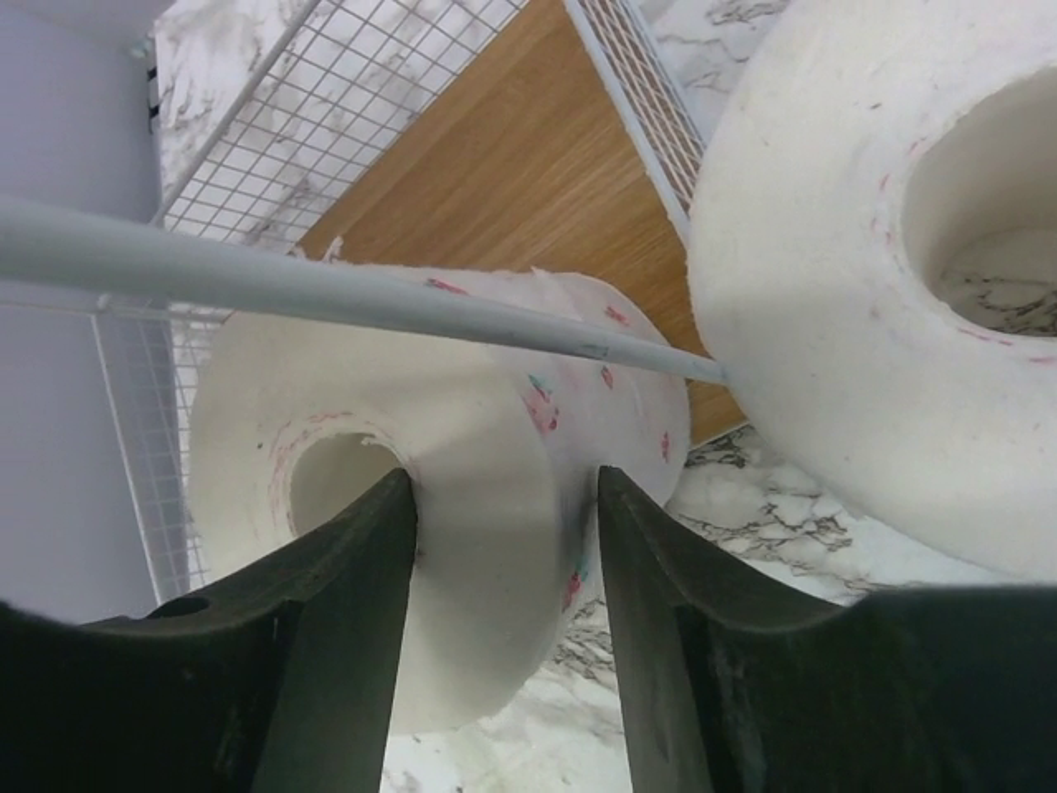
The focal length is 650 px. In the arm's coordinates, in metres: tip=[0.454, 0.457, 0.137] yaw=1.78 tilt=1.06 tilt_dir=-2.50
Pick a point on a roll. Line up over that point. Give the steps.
Roll: pixel (309, 408)
Where the gripper would land: (506, 485)
Offset right in the picture ~ -0.025 m
Offset up in the picture ~ 0.019 m
Picture right, in the arm's axes = (cos(yaw), sin(yaw)) = (cos(1.78), sin(1.78)) = (-0.208, 0.978)
Picture up, in the arm's axes = (-sin(yaw), cos(yaw)) = (-0.978, -0.208)
Move = offset right * picture right + offset up * picture up = -0.025 * (-0.208, 0.978) + 0.019 * (-0.978, -0.208) = (-0.013, -0.028) m
Goal = tip + move = (0.454, 0.457) + (-0.013, -0.028) = (0.441, 0.429) m
Distance to move = sqrt((-0.013)**2 + (-0.028)**2) = 0.031 m
Lined up before the move (within 0.02 m)? 0.031 >= 0.02, so no
